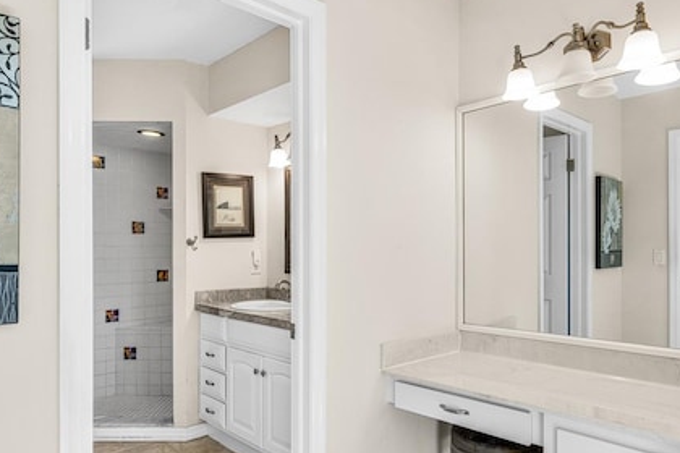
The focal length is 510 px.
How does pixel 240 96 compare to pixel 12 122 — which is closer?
pixel 12 122

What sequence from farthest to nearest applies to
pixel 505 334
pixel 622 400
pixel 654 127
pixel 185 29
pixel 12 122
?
pixel 185 29, pixel 505 334, pixel 654 127, pixel 622 400, pixel 12 122

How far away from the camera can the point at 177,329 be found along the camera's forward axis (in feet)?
11.2

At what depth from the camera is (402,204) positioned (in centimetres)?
220

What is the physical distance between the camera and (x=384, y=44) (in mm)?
2154

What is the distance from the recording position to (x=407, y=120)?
7.34ft

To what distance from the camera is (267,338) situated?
2.75 meters

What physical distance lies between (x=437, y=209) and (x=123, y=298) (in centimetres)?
313

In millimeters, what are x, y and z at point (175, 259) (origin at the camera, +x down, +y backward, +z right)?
(225, -3439, -1088)

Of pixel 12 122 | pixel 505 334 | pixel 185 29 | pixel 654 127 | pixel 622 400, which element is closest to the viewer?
pixel 12 122

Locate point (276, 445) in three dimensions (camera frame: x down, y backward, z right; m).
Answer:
(1.17, -2.68, -0.34)

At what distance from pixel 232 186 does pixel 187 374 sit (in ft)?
4.30

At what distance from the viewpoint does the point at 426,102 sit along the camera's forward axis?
232 cm

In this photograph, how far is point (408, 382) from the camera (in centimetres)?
204

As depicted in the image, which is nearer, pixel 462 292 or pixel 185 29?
pixel 462 292

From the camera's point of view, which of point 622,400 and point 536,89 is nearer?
point 622,400

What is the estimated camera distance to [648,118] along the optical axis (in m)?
1.89

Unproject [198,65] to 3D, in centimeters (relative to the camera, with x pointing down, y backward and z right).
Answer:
(-108, -352, -95)

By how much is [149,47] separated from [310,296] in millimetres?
2193

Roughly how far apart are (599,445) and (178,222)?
2777 mm

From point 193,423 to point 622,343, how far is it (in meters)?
2.68

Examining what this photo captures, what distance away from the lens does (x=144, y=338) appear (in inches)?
170

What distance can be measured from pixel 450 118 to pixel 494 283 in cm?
81
